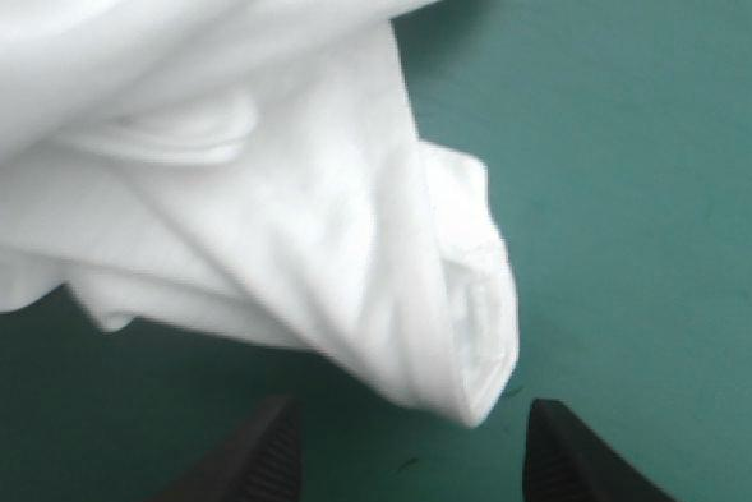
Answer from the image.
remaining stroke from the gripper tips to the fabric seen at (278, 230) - 3.6 centimeters.
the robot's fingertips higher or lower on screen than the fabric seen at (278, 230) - Lower.
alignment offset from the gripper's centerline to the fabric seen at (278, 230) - Left 3.1 centimeters / up 3.2 centimeters.
